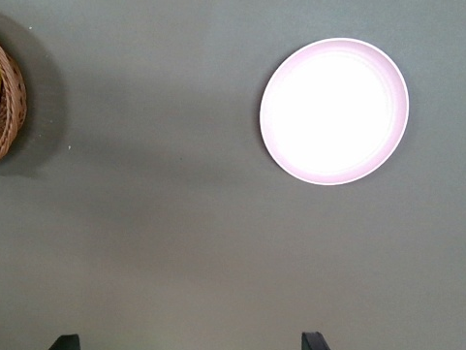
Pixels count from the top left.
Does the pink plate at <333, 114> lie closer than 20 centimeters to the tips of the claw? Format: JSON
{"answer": false}
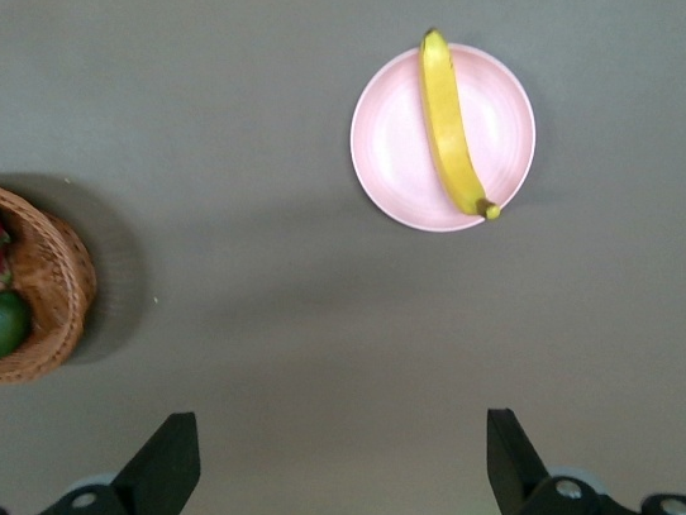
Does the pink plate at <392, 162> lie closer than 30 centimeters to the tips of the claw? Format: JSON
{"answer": false}
